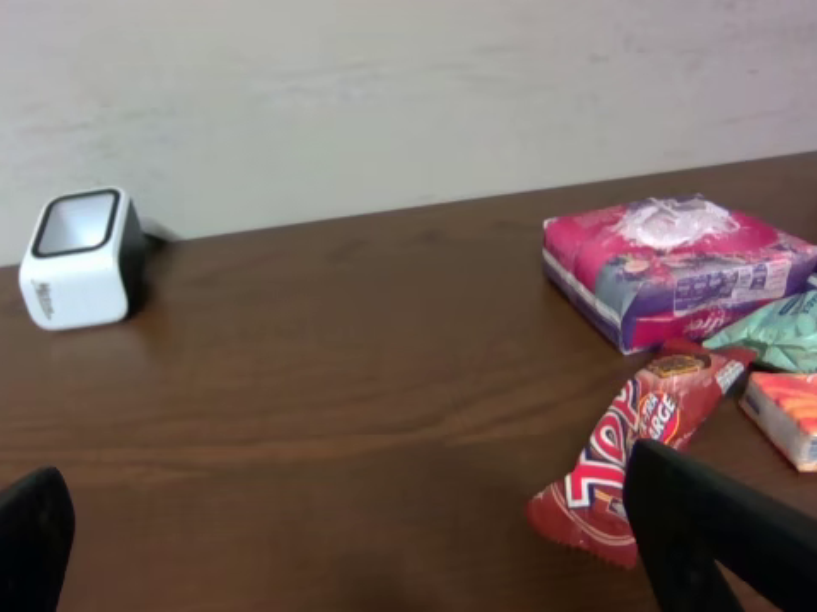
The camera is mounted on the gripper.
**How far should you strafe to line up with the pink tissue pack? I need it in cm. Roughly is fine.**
Right by 21 cm.

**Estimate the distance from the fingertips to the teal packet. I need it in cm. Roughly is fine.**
Roughly 33 cm.

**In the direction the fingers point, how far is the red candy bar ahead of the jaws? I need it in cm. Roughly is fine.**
Roughly 17 cm.

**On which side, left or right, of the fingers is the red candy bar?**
Right.

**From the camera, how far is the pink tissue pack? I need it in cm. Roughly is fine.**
Roughly 35 cm.

